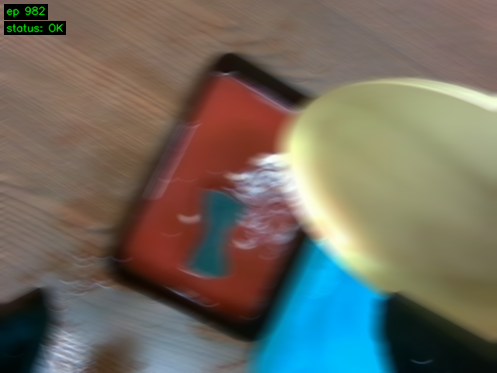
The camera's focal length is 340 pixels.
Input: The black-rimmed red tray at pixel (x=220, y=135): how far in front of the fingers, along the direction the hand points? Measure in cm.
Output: 31.1 centimetres
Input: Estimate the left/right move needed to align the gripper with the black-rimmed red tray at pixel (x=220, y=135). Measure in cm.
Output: 0.3 centimetres to the right
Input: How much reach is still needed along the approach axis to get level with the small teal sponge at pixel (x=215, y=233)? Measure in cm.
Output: 25.5 centimetres
